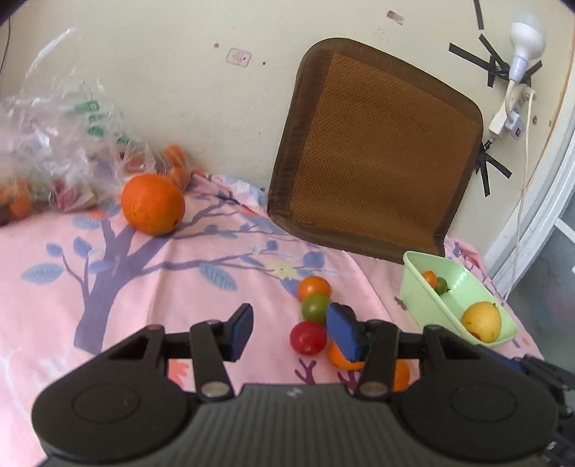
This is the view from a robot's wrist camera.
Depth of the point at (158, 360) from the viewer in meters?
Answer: ~0.07 m.
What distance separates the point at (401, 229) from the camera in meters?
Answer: ~0.50 m.
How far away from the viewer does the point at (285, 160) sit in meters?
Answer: ~0.41 m.
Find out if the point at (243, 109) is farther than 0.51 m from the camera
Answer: No.
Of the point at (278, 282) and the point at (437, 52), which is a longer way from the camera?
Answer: The point at (437, 52).
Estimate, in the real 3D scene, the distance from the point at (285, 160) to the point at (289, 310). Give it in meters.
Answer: ~0.26 m.
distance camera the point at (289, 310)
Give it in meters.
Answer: ~0.25 m.
